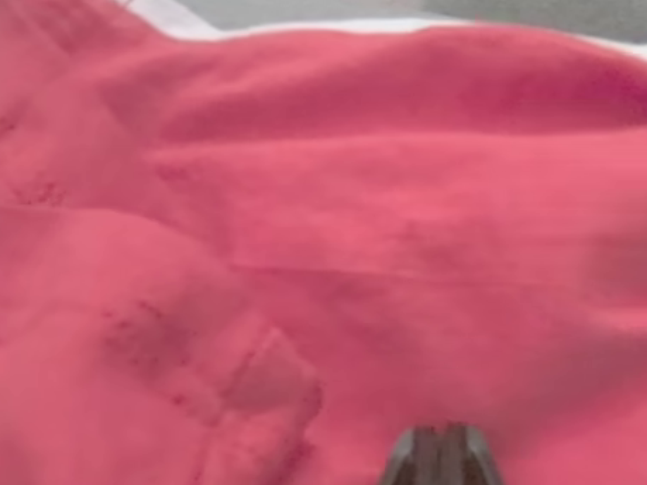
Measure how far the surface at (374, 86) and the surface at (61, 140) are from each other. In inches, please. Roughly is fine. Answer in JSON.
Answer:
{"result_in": 2}
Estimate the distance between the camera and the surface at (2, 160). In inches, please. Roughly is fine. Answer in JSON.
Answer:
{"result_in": 5}
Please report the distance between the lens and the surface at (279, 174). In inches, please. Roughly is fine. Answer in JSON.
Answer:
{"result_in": 5}
